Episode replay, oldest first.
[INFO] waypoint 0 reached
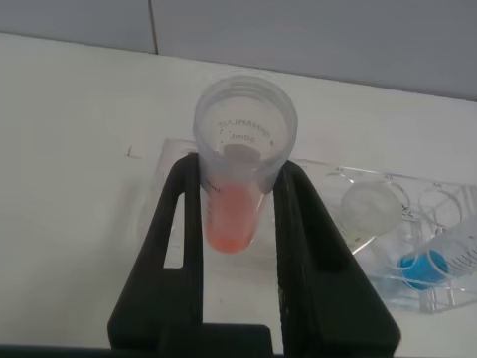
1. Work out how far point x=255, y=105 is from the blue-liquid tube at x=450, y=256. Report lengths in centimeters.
19.1cm
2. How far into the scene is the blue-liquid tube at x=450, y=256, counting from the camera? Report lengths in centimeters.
22.2cm
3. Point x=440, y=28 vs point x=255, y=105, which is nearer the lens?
point x=255, y=105
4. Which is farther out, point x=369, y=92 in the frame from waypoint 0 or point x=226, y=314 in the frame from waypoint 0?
point x=369, y=92 in the frame from waypoint 0
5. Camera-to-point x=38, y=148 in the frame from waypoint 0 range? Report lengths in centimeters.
32.2cm
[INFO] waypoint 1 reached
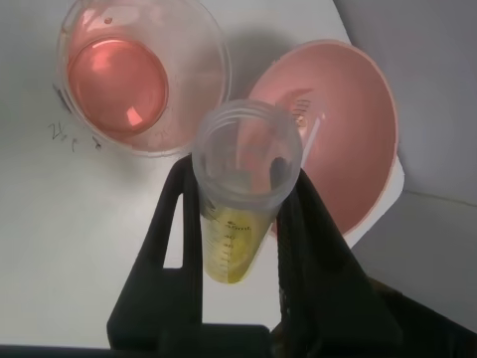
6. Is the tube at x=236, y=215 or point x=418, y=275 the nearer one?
the tube at x=236, y=215
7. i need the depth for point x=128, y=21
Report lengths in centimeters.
23.0cm
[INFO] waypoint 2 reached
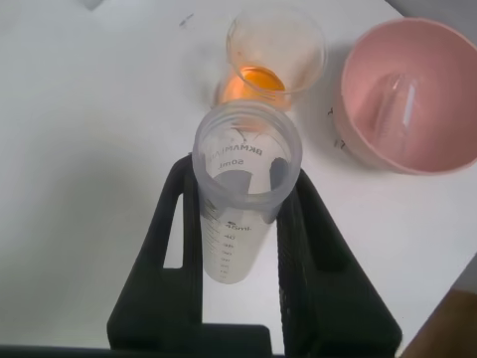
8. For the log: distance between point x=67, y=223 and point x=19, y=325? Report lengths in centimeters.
10.2cm
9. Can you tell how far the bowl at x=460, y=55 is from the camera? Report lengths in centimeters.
32.7cm
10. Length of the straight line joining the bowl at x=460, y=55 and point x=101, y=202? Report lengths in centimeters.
37.7cm
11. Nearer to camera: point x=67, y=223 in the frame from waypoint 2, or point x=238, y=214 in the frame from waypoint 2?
point x=238, y=214 in the frame from waypoint 2
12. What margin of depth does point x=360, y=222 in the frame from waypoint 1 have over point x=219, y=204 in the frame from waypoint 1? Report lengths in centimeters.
17.3cm
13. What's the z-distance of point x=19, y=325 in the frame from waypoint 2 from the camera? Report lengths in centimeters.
27.8cm
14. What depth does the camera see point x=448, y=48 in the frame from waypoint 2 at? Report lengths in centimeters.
33.1cm
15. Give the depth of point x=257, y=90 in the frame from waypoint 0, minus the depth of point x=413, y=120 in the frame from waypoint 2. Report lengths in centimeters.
-26.1cm
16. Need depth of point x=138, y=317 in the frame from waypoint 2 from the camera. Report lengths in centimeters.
6.6cm
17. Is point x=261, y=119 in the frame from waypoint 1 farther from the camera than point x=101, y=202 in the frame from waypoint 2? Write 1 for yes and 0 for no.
0
